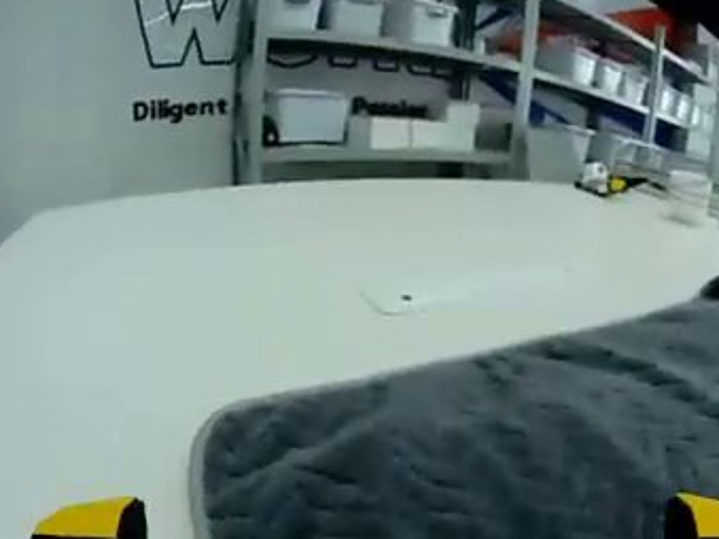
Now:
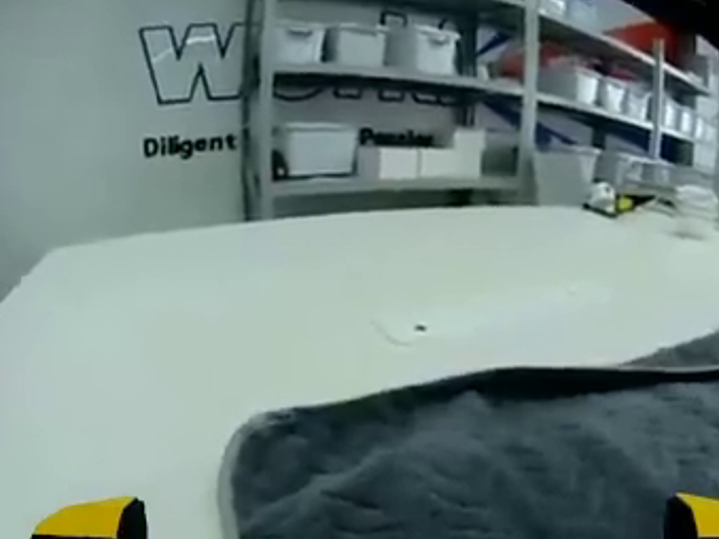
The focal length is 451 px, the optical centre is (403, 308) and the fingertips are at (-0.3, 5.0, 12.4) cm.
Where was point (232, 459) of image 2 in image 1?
[205, 432]
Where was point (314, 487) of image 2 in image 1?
[287, 460]
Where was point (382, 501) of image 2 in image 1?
[358, 477]
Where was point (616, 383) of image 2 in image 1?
[603, 364]
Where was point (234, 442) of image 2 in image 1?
[208, 415]
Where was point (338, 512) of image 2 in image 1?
[311, 487]
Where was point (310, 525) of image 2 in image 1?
[281, 502]
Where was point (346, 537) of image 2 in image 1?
[319, 516]
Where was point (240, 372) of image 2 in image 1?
[220, 342]
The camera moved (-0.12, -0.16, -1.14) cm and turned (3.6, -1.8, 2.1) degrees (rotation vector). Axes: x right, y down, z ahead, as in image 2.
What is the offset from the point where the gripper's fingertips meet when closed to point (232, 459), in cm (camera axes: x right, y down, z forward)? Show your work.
In image 1: (205, 432)
Lens distortion: too large to triangulate
Depth by eye ≈ 21.6 cm
Right of the camera ≈ -9.0 cm
Down from the camera ≈ 7.9 cm
Offset = (right, down, depth) − fingertips = (-9.0, 7.9, 21.6) − (-0.3, 5.0, 12.4) = (-8.7, 2.9, 9.2) cm
Would closing now pinch that exact spot? no
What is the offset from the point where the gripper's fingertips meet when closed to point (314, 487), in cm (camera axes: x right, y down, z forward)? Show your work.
In image 1: (287, 460)
Lens distortion: small
With the camera's turn undone = (287, 460) rotated by (-3.6, 1.8, -2.1) degrees = (306, 495)
Parallax in x = 306 − 314 = -8 px, too small to triangulate
Depth by eye ≈ 20.5 cm
Right of the camera ≈ -4.3 cm
Down from the camera ≈ 8.7 cm
Offset = (right, down, depth) − fingertips = (-4.3, 8.7, 20.5) − (-0.3, 5.0, 12.4) = (-4.0, 3.7, 8.1) cm
Would closing now pinch that exact spot? no
